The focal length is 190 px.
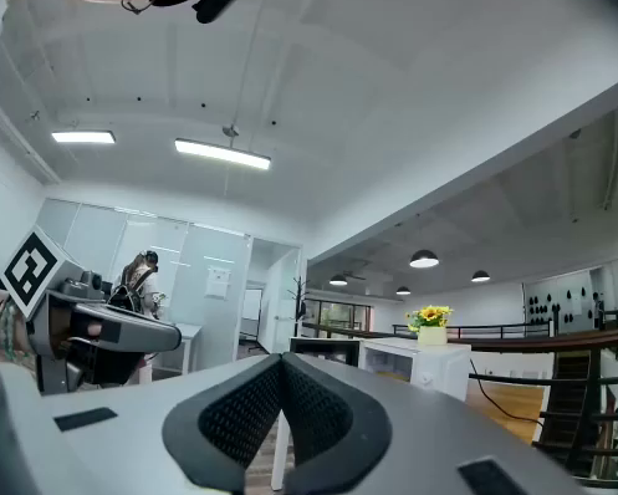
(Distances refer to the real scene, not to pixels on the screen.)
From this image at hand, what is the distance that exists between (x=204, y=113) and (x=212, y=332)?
3.241m

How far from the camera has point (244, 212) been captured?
3.136 metres

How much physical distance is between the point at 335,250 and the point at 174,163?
10.099 feet

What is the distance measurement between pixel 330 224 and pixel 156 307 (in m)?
2.549

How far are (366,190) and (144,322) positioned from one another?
2426 mm

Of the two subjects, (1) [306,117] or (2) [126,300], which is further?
(1) [306,117]

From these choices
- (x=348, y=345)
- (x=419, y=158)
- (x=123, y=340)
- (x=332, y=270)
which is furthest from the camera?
(x=332, y=270)

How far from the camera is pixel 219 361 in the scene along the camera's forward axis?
91.57 inches

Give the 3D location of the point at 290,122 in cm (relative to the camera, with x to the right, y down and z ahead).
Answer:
(-23.1, -181.7, 248.8)

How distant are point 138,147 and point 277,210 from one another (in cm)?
276.8

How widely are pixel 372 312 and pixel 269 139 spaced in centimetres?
548.3

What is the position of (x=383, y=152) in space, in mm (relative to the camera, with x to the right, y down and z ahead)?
(870, -1100, 2041)

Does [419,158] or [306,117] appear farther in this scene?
[306,117]

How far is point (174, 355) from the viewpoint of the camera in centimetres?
220.7

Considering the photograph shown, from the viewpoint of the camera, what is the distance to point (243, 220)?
3.079m

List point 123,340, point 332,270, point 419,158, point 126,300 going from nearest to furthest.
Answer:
point 123,340, point 126,300, point 419,158, point 332,270

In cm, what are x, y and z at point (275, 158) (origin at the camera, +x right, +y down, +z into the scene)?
(-54.1, -151.7, 303.2)

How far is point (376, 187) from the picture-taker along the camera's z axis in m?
2.095

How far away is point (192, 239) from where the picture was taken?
2.652 meters

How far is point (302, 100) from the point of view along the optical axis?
219.2 cm

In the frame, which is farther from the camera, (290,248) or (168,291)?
(290,248)

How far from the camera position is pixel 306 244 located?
3.444m

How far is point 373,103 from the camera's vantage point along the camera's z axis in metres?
2.154
